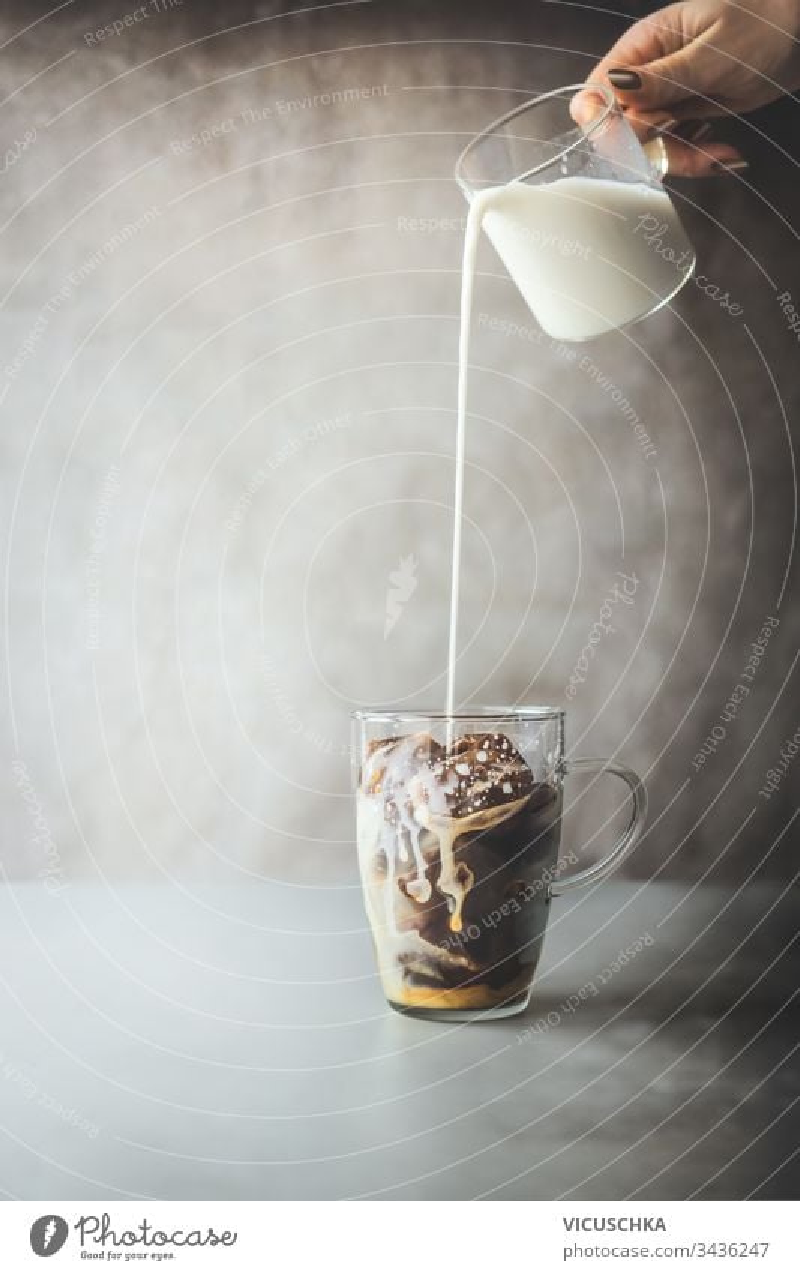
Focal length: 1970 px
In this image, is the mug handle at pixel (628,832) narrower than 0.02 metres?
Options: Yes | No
No
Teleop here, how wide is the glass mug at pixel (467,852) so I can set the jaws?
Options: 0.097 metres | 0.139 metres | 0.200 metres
0.097 metres
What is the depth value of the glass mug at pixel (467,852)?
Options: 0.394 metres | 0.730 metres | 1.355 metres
0.730 metres
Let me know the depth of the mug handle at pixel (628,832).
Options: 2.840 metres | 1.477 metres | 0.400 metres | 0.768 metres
0.768 metres
